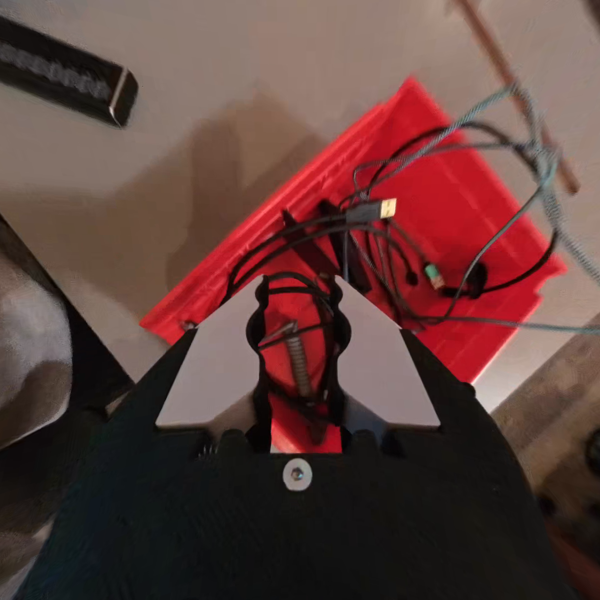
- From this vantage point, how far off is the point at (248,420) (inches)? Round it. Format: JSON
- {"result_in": 3}
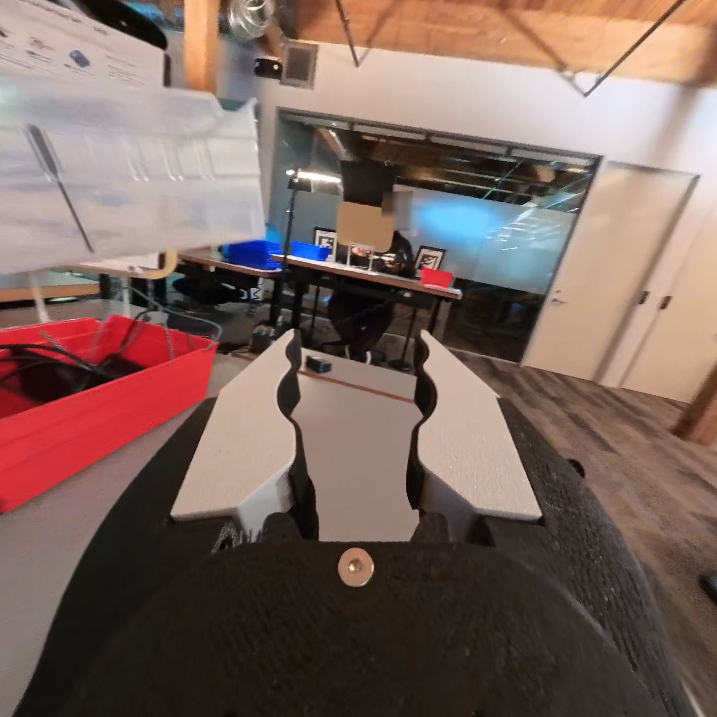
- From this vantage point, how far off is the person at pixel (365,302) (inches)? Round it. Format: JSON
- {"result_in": 83}
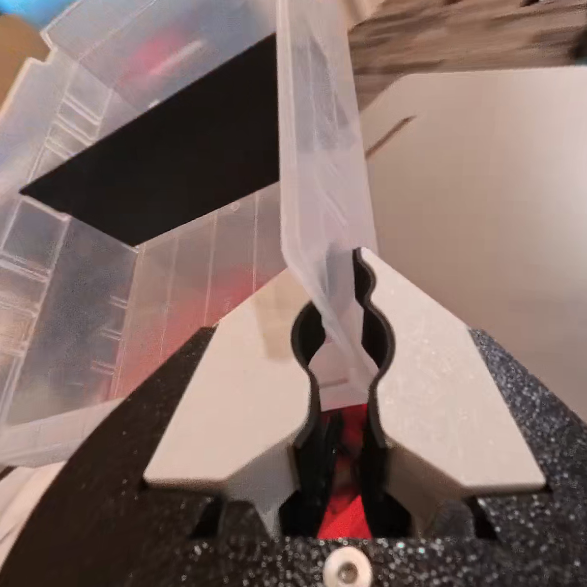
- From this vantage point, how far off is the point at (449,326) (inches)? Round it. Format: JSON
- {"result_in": 4}
